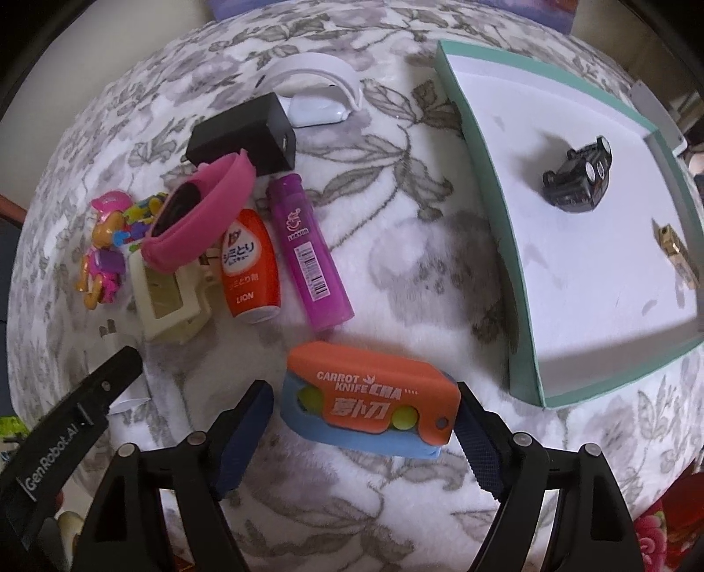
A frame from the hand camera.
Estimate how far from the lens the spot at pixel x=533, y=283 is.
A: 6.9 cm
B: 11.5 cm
B
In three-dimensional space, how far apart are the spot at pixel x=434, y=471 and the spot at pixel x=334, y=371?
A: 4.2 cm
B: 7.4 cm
B
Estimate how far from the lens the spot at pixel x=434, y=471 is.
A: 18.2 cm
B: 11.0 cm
B
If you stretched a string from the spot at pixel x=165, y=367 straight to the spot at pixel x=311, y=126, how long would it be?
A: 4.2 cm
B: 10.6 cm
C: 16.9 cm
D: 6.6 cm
C
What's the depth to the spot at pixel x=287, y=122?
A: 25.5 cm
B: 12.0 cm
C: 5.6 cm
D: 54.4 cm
B
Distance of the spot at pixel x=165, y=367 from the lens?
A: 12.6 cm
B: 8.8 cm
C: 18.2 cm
A
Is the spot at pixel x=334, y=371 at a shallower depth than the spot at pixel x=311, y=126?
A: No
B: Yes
B
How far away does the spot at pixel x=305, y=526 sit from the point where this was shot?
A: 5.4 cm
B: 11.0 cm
B
